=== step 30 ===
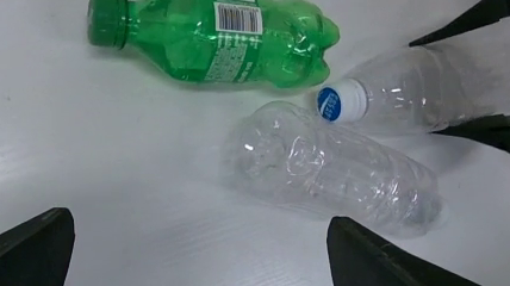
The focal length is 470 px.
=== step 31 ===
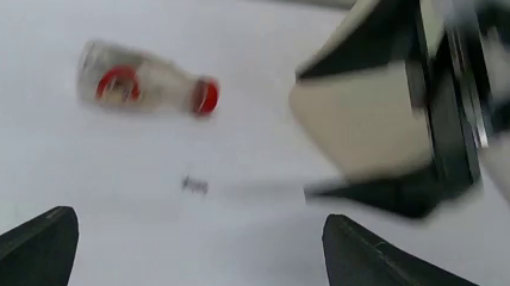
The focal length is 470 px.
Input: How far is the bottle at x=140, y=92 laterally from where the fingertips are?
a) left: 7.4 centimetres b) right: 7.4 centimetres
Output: a
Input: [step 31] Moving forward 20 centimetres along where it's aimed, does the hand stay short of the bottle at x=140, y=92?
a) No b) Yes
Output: b
